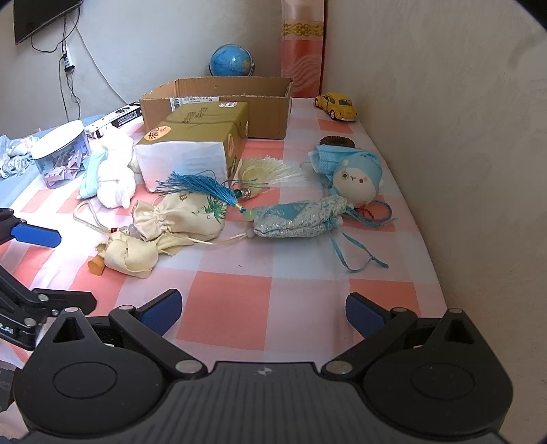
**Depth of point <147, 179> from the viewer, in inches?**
9.6 in

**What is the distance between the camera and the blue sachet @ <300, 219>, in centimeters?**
18.3 cm

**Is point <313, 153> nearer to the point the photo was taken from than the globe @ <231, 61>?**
yes

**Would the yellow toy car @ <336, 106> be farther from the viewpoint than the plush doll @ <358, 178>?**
yes

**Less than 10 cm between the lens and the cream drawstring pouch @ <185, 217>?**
no

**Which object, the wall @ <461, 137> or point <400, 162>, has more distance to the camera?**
point <400, 162>

